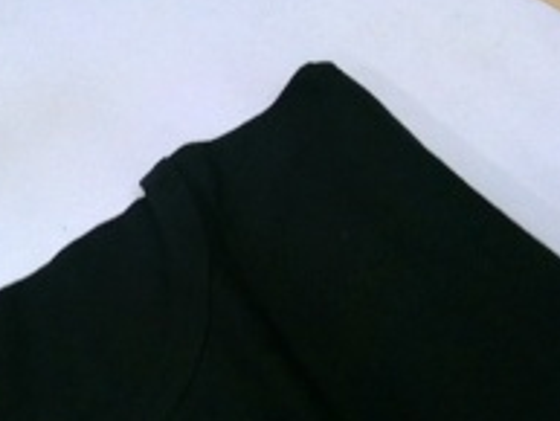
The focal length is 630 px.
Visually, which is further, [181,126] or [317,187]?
[181,126]

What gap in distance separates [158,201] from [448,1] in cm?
18.0

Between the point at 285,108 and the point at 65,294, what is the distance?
13.0 centimetres

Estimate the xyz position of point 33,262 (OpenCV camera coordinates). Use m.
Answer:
(-0.108, 0.023, 0.266)

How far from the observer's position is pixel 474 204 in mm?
259

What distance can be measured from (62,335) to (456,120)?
19.2cm

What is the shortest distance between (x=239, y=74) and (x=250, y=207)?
3.30 inches

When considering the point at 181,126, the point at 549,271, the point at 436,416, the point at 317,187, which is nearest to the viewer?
the point at 436,416

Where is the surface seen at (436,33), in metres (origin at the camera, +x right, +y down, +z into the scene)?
(0.075, -0.087, 0.318)

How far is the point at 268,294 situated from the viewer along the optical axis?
246 mm

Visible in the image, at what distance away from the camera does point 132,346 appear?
23.9 centimetres

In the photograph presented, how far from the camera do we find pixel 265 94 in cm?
30.7

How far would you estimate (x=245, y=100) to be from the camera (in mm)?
307

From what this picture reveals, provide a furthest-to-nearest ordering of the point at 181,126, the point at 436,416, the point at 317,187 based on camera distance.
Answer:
the point at 181,126 → the point at 317,187 → the point at 436,416

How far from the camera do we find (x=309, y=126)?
287 mm

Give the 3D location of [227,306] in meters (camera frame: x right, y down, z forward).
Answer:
(-0.021, 0.037, 0.245)

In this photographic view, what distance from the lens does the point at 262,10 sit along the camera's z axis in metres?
0.34

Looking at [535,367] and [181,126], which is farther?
[181,126]

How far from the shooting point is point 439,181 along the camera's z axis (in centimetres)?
26.5

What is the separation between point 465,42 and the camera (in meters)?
0.31

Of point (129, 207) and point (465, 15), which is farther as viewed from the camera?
point (465, 15)

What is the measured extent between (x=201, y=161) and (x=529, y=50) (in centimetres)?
16.0
